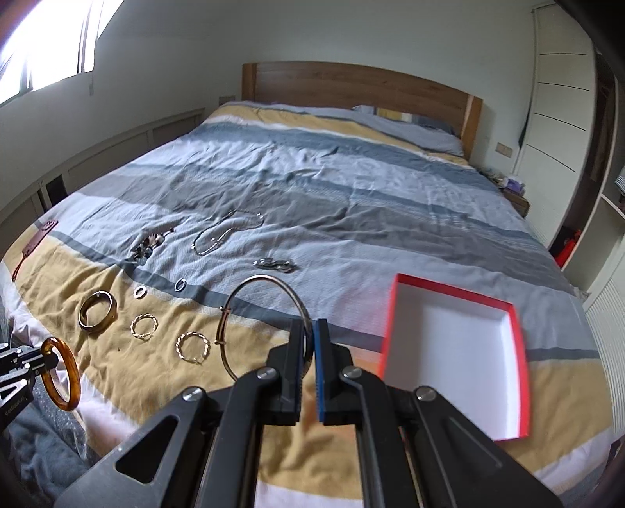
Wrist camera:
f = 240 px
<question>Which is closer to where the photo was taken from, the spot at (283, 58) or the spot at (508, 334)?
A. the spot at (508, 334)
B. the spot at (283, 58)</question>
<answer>A</answer>
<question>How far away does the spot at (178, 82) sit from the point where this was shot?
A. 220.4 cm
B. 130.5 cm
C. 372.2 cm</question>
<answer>B</answer>
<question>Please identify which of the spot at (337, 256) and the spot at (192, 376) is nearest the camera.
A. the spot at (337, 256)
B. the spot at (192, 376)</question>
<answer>B</answer>
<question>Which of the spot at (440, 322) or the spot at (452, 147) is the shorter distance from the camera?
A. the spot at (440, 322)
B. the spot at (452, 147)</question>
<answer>A</answer>
